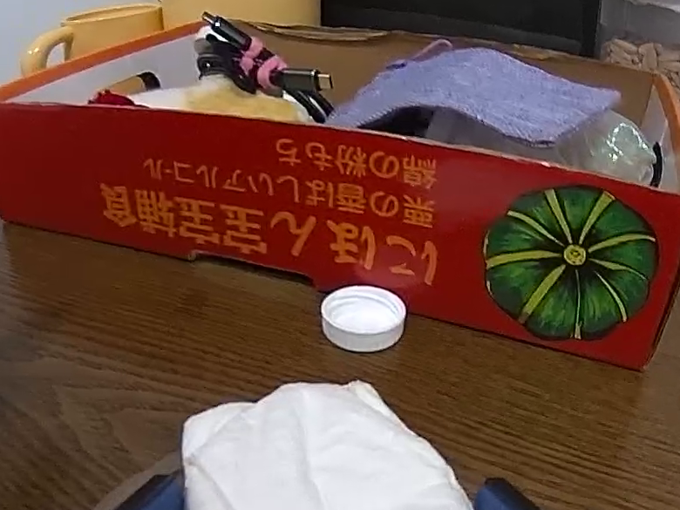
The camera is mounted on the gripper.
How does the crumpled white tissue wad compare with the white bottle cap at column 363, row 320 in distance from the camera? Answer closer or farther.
Closer
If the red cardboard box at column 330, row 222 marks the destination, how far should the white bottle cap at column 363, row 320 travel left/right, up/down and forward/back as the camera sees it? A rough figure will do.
Left: 11 mm, then up: 36 mm, then forward: 9 mm
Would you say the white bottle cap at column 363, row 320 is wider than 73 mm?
No
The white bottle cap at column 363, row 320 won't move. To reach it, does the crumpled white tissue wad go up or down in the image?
Up
